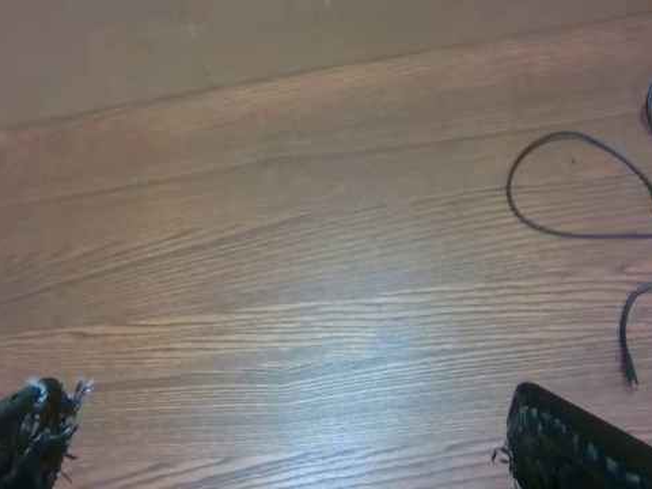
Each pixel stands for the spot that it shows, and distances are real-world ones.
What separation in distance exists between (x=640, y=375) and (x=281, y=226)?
0.421 m

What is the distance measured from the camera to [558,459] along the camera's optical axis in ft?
0.267

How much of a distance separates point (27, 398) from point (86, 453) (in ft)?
1.656

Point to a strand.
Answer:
(649,106)

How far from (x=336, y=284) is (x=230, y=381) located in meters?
0.167

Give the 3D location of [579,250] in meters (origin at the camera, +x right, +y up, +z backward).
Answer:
(0.289, -0.007, -0.521)

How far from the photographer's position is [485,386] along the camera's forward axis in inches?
18.52

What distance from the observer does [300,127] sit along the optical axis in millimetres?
646

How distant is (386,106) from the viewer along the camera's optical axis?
2.111ft

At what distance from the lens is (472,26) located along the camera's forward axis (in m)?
0.654

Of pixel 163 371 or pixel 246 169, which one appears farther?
pixel 246 169

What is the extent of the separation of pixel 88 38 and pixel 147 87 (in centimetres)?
10.9

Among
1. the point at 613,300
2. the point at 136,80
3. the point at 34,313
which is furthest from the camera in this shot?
the point at 136,80

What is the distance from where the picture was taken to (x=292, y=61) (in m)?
0.674

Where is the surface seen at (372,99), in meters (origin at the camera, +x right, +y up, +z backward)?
(0.068, 0.213, -0.652)

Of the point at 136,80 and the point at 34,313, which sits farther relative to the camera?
the point at 136,80

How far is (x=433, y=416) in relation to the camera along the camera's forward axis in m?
0.463

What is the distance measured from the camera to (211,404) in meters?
0.491
